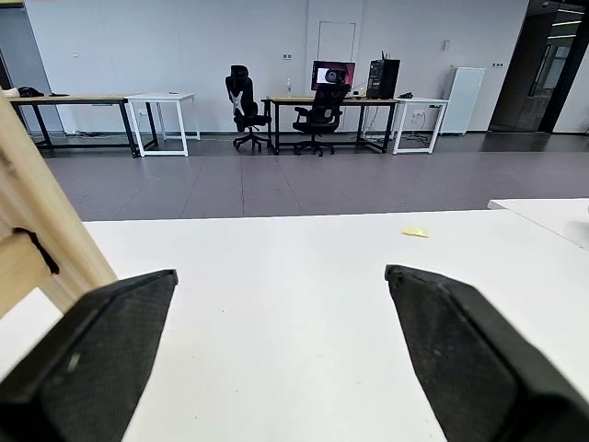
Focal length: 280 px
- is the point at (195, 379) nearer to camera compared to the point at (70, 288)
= Nope
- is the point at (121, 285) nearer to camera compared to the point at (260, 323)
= Yep
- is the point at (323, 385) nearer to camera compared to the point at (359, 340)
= Yep
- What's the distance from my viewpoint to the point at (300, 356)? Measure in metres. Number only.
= 0.215
